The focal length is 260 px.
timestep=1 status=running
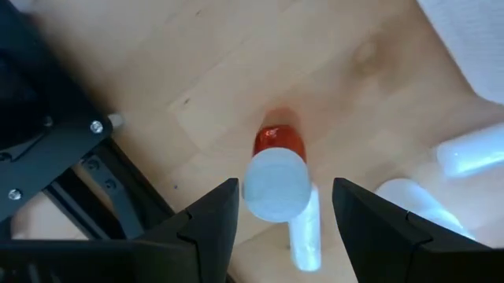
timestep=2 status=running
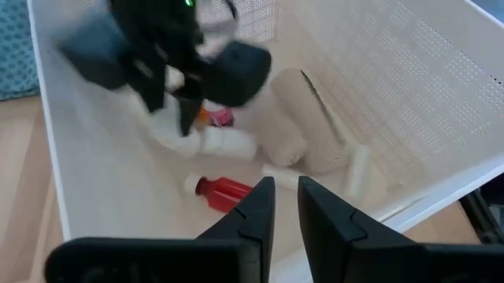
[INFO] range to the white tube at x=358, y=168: 13.3 in
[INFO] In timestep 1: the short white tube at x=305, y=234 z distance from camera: 8.4 in
